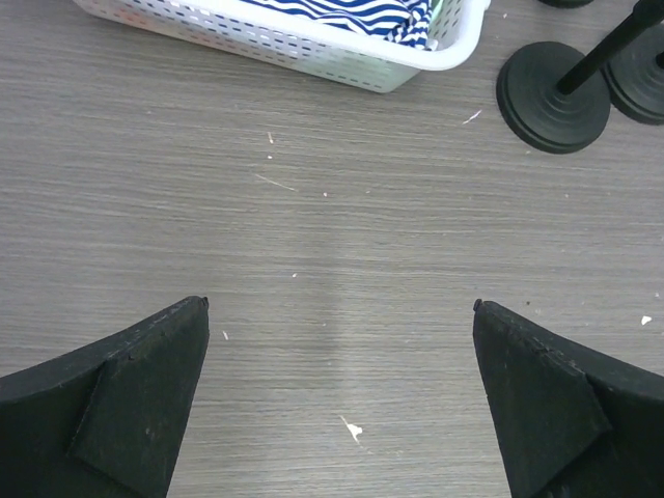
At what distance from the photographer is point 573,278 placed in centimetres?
38.7

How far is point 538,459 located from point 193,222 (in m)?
0.31

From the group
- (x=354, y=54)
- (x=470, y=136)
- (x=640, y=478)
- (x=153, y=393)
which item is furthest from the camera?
(x=470, y=136)

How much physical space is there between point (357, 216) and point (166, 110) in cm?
18.0

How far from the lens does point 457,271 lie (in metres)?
0.38

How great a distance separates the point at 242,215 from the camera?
36.3 cm

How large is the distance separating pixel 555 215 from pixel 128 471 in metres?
0.40

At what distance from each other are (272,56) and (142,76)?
0.11m

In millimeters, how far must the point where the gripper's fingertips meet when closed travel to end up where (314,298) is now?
209

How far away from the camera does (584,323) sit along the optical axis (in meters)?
0.38

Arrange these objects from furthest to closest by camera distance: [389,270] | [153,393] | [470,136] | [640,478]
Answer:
[470,136], [389,270], [153,393], [640,478]

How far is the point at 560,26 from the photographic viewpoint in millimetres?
441

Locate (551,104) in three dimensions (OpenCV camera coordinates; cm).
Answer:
(20.0, -13.2, 39.9)

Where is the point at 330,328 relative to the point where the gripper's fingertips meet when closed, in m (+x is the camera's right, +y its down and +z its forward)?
(-0.004, 0.044, 0.204)

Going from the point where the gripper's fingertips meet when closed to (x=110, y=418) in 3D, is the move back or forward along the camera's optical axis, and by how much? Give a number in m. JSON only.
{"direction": "back", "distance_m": 0.061}

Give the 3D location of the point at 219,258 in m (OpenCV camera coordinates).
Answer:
(-0.088, 0.008, 0.354)

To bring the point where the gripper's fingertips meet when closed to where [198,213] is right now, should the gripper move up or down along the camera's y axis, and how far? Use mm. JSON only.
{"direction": "up", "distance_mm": 47}

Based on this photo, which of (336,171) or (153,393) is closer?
(153,393)

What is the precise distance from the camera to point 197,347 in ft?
0.46

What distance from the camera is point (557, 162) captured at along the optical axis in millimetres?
409

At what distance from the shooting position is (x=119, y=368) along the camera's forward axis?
0.300 feet

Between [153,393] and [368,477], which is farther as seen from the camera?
[368,477]

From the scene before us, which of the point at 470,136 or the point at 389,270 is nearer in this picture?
the point at 389,270

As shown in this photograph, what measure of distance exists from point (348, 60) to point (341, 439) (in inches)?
11.36

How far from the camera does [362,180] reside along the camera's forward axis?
1.253 feet

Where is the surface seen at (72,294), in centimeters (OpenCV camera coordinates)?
(-19.2, 3.3, 33.6)

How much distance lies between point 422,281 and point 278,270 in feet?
0.39
